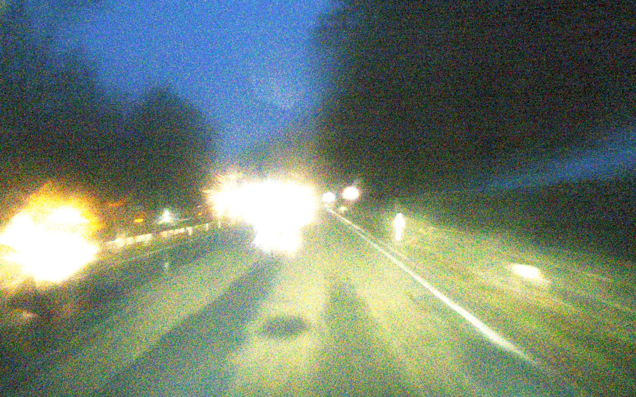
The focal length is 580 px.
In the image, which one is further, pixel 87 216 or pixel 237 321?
pixel 87 216

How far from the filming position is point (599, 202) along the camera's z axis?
7.01m

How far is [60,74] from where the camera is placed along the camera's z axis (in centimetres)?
4674

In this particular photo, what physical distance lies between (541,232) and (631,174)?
2.35m

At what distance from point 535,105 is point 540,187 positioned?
8.49m

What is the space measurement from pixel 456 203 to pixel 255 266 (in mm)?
5333

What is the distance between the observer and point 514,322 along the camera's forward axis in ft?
23.6

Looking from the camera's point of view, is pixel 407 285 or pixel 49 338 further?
pixel 407 285

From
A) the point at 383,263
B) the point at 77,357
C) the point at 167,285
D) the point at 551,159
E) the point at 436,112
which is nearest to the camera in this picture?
the point at 77,357

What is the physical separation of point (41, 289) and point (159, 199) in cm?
1142

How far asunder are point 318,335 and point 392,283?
15.0ft

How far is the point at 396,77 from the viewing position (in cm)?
2887

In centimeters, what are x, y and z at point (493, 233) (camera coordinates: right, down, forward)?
(341, 65, 1122)

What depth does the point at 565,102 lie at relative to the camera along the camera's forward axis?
47.8 ft

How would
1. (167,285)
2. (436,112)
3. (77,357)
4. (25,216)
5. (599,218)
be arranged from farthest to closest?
(25,216) > (436,112) > (167,285) > (599,218) > (77,357)

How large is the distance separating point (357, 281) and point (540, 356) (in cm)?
558

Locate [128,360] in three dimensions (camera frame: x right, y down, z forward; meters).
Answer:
(-1.87, 1.53, 5.82)

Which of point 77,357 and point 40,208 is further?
point 40,208

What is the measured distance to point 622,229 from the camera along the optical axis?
6493 mm

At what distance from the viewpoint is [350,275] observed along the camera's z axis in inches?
485

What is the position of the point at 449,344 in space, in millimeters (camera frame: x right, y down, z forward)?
(1430, 1515, 6307)

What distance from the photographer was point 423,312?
8218 mm

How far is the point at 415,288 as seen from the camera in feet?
34.6
